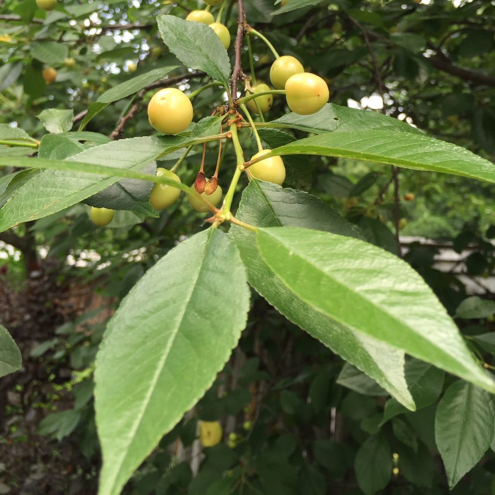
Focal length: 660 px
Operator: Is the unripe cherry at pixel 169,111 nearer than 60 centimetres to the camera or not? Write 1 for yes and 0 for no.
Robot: 1
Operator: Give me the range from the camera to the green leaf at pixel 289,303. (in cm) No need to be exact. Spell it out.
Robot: Twenty-two centimetres.
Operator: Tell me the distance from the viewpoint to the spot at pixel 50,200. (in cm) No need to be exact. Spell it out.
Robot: Twenty-two centimetres.
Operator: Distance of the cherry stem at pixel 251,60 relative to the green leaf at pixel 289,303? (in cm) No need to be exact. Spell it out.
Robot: Fourteen centimetres.
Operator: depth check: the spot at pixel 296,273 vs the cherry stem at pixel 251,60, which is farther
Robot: The cherry stem at pixel 251,60.
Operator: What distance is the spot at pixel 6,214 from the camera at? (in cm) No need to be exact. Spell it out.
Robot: Twenty-three centimetres.
